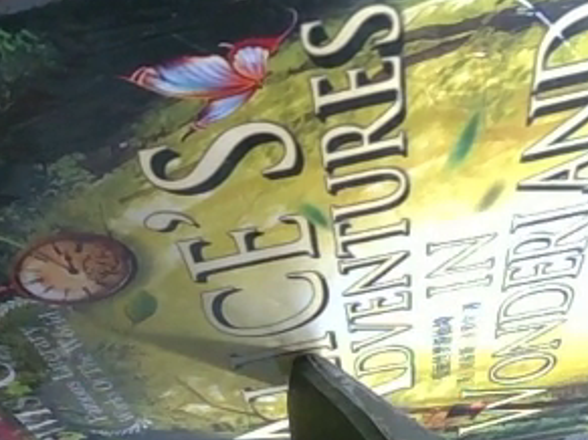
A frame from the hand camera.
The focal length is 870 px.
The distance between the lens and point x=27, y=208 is 0.104 metres.
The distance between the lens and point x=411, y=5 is 0.093 metres.
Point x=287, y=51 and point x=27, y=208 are 0.037 metres apart.
